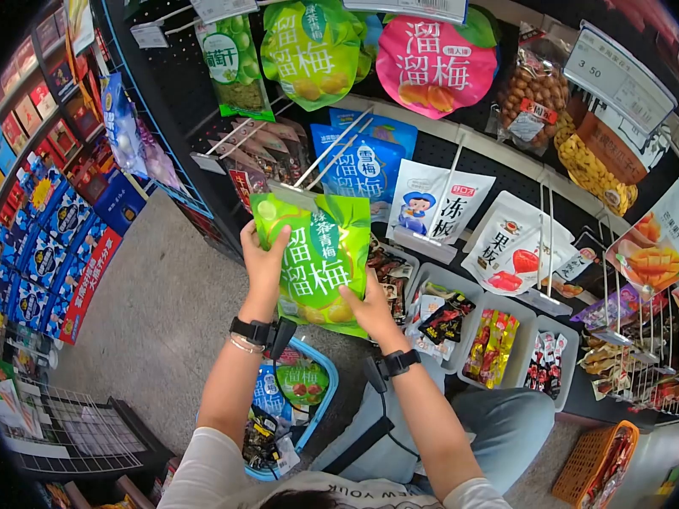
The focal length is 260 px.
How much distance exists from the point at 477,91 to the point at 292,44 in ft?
0.785

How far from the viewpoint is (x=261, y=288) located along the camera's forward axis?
1.215 ft

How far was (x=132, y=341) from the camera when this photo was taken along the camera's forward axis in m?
0.952

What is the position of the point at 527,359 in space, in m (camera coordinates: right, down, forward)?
(0.612, 0.351, 0.648)

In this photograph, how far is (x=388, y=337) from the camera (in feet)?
1.225

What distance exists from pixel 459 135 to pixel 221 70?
44.8 cm

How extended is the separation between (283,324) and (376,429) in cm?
26.2

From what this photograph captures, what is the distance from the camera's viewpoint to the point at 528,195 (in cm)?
46.3

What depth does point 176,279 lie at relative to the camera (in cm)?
110.2

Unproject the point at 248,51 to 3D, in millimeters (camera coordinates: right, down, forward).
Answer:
(-142, -302, 286)

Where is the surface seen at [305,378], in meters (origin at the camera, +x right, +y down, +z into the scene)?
(-0.107, 0.370, 0.716)

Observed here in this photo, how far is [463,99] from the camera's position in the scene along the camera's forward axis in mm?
273

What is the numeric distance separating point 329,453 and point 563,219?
0.745 m

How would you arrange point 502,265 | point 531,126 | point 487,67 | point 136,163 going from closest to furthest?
point 487,67 < point 531,126 < point 136,163 < point 502,265

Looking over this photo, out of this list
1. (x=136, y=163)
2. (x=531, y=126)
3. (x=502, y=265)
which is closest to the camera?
(x=531, y=126)

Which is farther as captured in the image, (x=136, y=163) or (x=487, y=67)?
(x=136, y=163)

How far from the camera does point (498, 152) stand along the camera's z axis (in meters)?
0.407

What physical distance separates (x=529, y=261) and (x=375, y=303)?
31.4cm

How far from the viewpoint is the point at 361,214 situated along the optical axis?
36.1 cm

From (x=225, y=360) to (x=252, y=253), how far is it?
16.9 cm

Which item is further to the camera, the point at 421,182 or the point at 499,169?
the point at 499,169

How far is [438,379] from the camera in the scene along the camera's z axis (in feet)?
1.472
